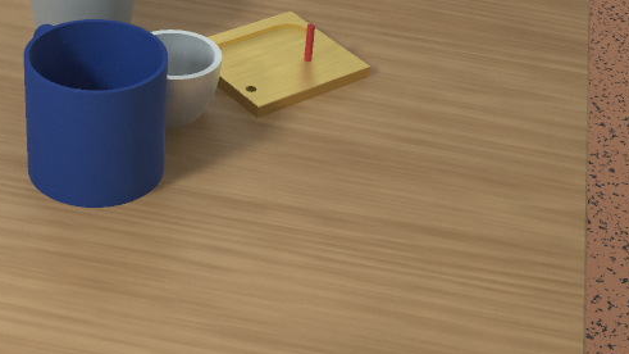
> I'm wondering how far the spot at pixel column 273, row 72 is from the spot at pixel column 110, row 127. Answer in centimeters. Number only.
18.8
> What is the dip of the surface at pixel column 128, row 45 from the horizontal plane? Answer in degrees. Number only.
90
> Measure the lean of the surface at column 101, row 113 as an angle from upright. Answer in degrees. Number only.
0
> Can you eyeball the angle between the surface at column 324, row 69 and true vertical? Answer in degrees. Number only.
90
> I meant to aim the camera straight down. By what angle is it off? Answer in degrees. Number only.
54
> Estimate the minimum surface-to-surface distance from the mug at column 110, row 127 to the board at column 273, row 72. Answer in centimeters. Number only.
7.8
